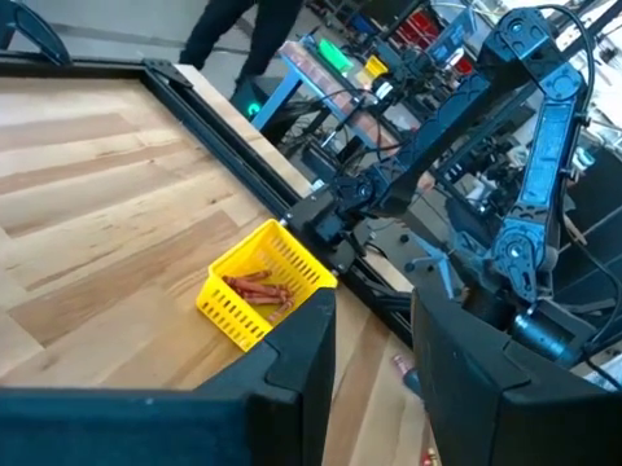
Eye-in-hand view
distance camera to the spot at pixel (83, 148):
19 inches
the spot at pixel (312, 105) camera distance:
96 inches
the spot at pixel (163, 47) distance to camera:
120 inches
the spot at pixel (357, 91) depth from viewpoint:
66 inches
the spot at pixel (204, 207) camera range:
21 inches
